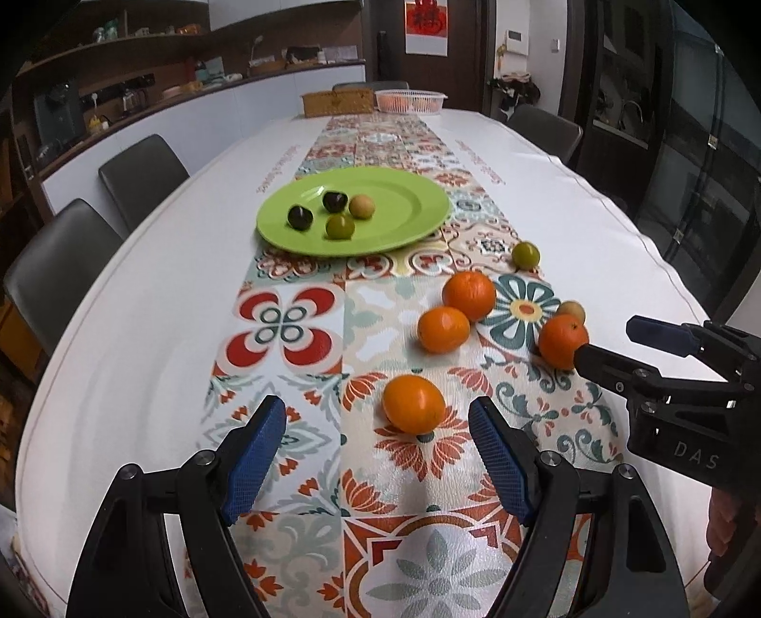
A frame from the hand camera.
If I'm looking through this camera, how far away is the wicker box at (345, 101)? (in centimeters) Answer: around 81.0 cm
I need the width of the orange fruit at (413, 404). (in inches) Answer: around 1.4 in
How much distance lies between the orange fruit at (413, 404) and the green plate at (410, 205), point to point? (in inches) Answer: around 9.9 in
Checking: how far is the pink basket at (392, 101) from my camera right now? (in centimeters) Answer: around 78.9 cm
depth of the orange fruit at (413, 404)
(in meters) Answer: around 0.148 m
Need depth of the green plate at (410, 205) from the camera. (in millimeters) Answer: around 323 mm
